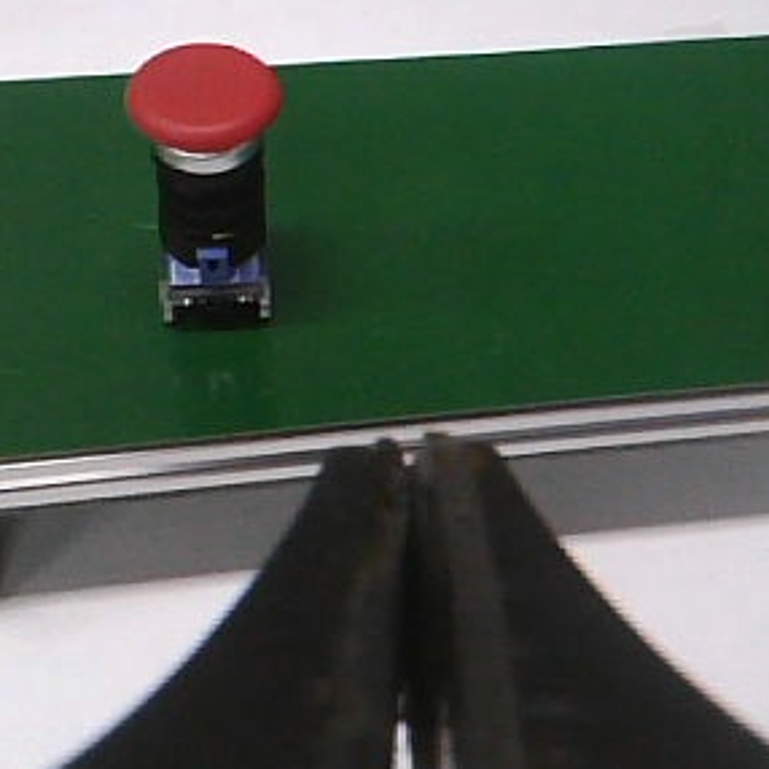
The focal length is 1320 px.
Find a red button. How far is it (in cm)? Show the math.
Pixel: (200, 95)
Opposite edges: (127, 98), (280, 98)
Size in pixels = 280 - 127 = 153 px
Physical size ~ 3.6 cm
Depth = focal length * physical size / size in pixels = 1320 * 3.6 / 153 = 31.1 cm
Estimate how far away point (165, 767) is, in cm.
6.8
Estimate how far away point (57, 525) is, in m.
0.401
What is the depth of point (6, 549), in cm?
39.4
